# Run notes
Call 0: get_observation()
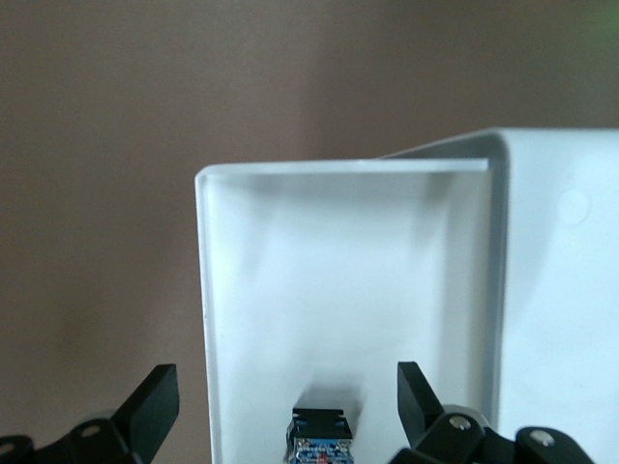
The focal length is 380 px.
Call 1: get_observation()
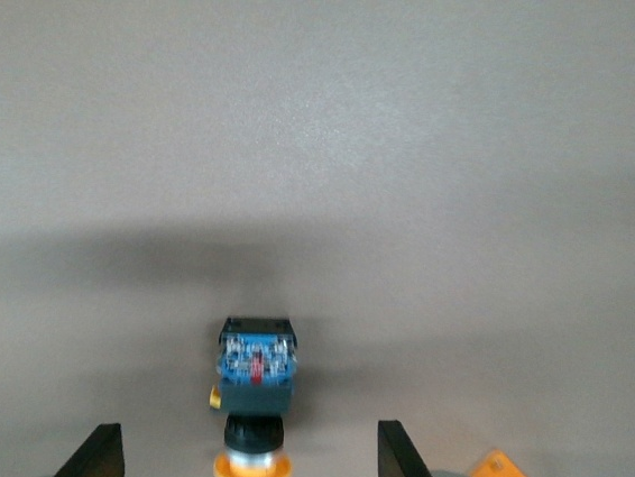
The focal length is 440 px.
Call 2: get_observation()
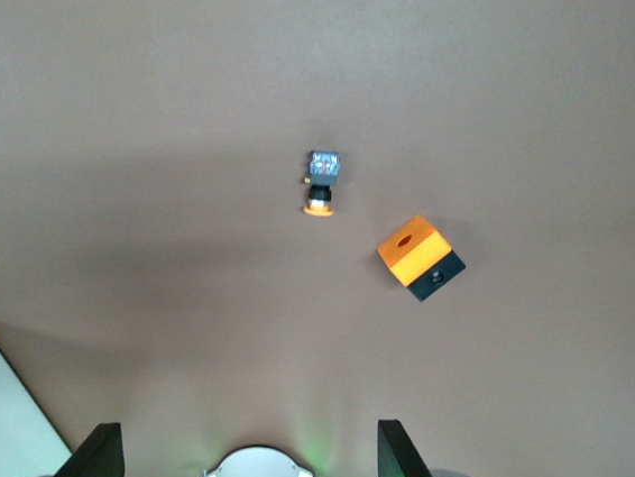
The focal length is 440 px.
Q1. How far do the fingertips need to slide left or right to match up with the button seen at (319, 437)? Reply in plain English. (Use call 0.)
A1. About 1.6 cm right.

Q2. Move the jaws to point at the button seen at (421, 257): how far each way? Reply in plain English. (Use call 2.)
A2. You'd go 18.6 cm right and 3.4 cm up.

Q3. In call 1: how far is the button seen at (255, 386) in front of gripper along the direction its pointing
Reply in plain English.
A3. About 3.7 cm, forward only.

